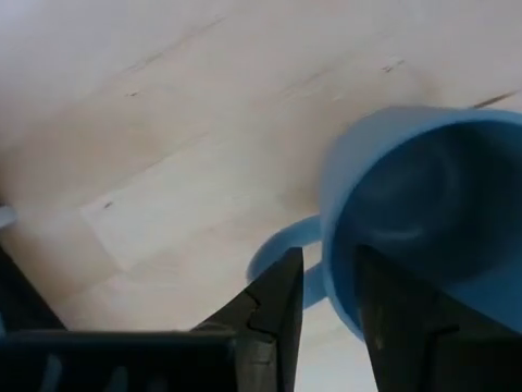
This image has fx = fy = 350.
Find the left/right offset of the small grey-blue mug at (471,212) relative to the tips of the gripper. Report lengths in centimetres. right 8.0 centimetres
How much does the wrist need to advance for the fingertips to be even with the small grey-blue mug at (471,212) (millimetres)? 64 millimetres
